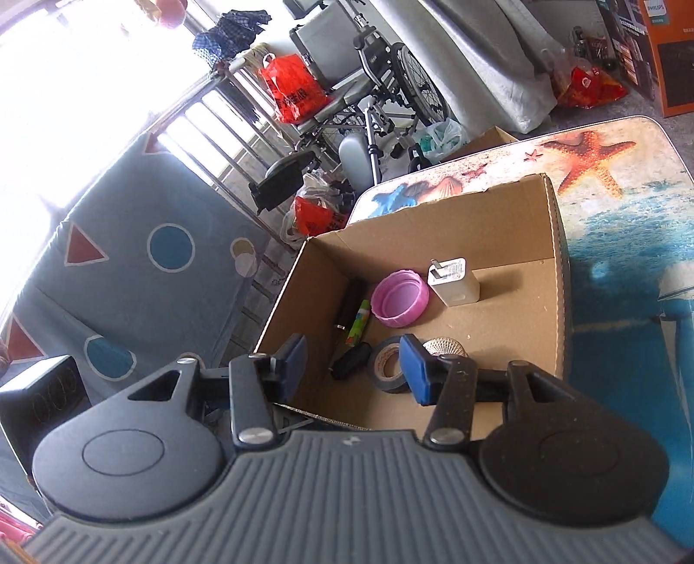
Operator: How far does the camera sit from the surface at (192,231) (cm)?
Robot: 136.9 cm.
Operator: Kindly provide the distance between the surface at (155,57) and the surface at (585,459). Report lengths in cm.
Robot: 235.6 cm.
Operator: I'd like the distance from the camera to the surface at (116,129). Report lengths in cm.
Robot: 131.1 cm.
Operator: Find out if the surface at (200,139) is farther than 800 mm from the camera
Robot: Yep.
